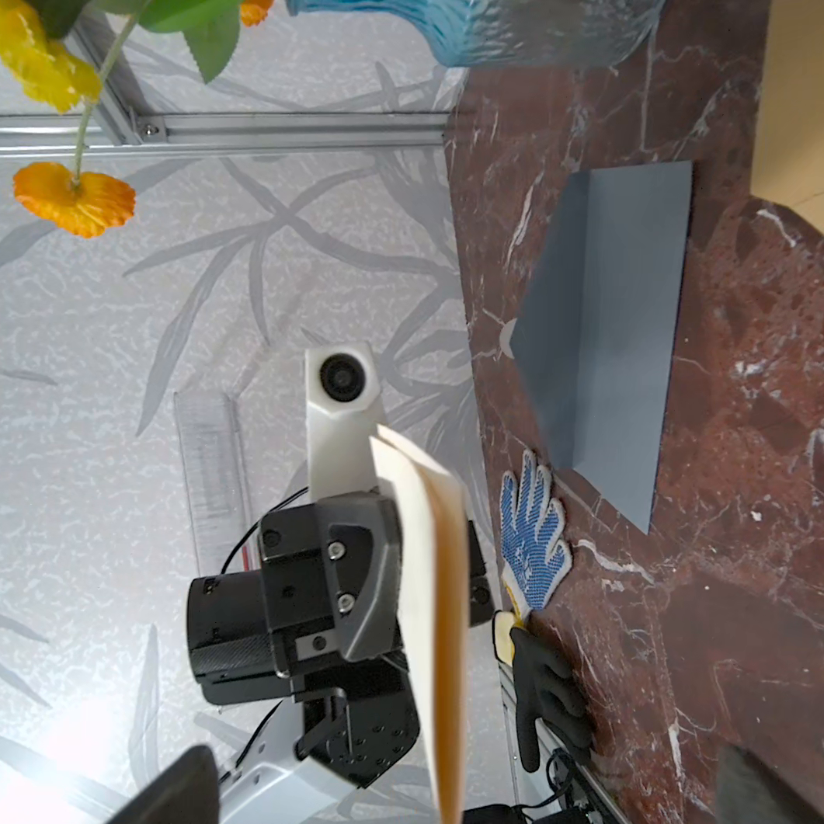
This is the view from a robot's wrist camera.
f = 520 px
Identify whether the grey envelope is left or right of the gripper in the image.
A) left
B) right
B) right
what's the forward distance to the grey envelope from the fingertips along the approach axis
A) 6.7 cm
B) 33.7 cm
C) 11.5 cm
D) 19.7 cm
B) 33.7 cm
